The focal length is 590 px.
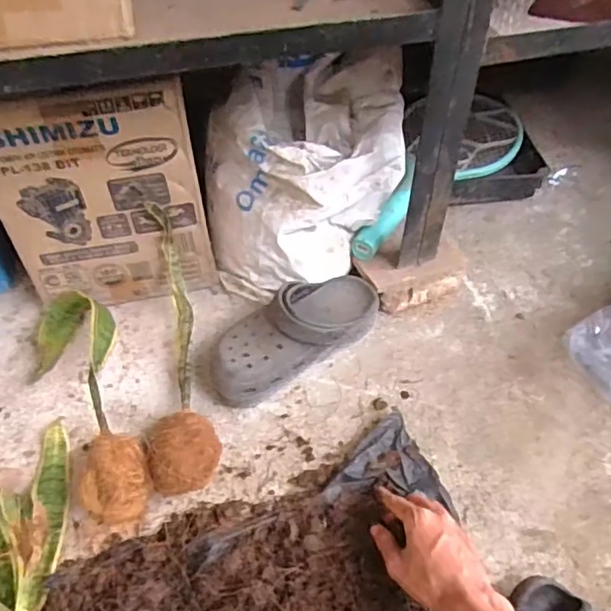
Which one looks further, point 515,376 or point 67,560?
point 515,376

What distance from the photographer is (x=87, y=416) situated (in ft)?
2.370

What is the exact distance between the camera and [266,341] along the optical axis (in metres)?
0.705

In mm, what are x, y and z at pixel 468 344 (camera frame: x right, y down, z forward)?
(216, 51, 784)

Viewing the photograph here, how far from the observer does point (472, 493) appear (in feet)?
2.131

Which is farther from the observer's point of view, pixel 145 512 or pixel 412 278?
pixel 412 278

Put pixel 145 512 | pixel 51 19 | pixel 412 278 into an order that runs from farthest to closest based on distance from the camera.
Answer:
pixel 412 278, pixel 145 512, pixel 51 19

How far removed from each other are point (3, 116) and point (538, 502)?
688mm

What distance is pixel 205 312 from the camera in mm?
811

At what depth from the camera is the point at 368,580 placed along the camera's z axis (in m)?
0.569

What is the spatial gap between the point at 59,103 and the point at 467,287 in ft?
1.859

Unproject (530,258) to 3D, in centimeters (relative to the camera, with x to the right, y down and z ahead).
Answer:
(33.7, -7.0, 88.7)

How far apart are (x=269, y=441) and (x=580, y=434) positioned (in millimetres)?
362

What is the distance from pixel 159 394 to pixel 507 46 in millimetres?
557

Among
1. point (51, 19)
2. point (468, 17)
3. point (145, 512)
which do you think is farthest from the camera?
point (145, 512)

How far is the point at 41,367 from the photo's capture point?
0.756 metres

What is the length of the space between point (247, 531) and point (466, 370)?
340mm

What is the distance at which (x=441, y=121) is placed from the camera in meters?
0.638

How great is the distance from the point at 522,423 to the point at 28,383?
610mm

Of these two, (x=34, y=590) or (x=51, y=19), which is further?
(x=34, y=590)

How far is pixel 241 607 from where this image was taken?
545 millimetres

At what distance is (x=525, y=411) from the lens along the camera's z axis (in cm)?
71.9

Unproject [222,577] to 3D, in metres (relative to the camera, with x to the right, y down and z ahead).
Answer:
(-0.080, 0.262, 0.570)
